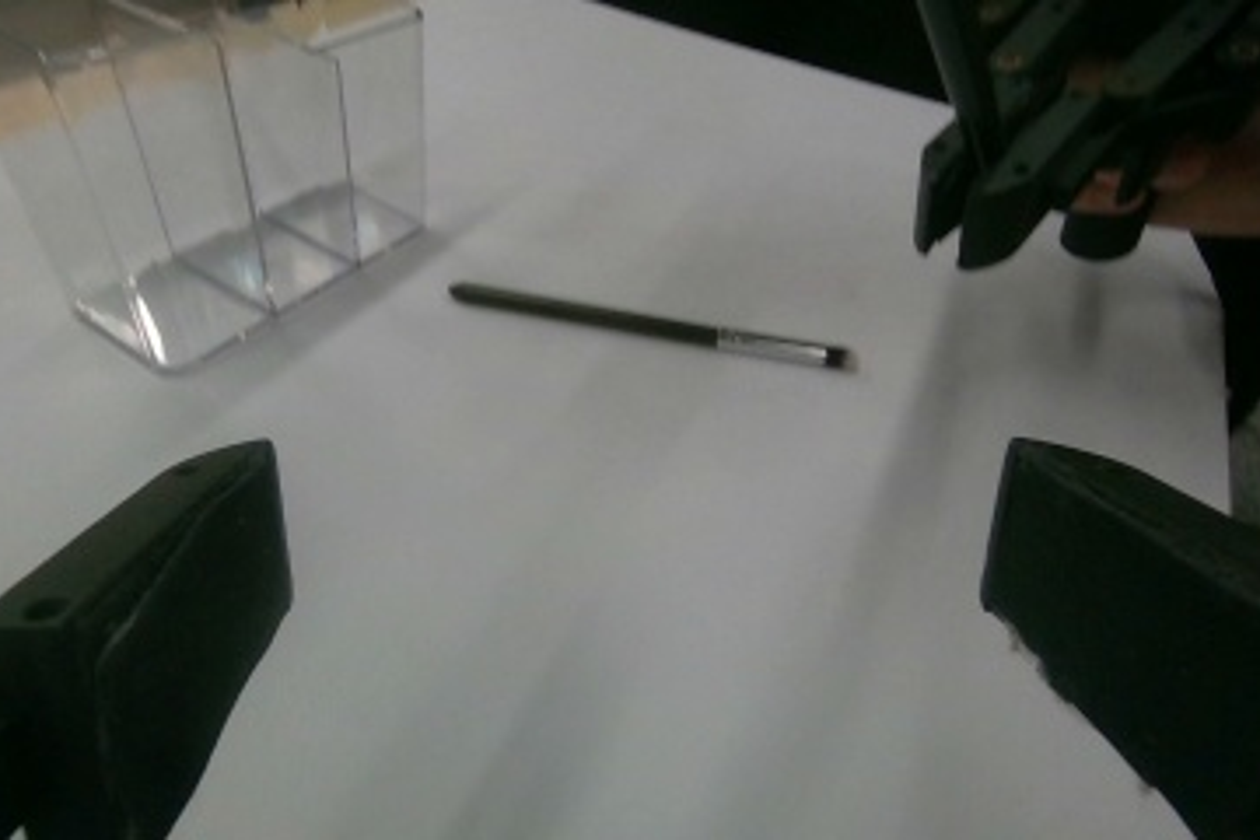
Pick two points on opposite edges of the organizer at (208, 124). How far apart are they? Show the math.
Actual size ≈ 13.4 cm
Opposite edges: (15, 185), (421, 185)
Apparent size = 421 − 15 = 406 px
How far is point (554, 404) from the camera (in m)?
0.256
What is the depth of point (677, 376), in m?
0.271
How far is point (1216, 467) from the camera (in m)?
0.265
